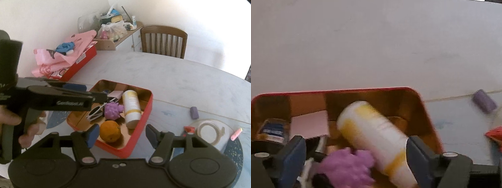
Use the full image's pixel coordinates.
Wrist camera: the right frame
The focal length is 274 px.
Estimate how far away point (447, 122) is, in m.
0.349
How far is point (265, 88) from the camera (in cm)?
35.7
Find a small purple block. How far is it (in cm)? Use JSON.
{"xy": [484, 101], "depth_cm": 36.6}
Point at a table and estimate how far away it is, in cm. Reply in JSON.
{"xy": [341, 44], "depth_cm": 44.1}
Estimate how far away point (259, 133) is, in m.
0.278
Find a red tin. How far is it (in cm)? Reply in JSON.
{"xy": [428, 127], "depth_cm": 26.9}
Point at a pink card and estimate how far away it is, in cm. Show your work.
Position in the image: (310, 123)
Endpoints: (290, 127), (328, 123)
Size in pixels = √((328 − 290)² + (127 − 123)²) = 38 px
Physical size ≈ 4.3 cm
Distance = focal length × physical size / size in pixels = 274 × 4.3 / 38 = 31.0 cm
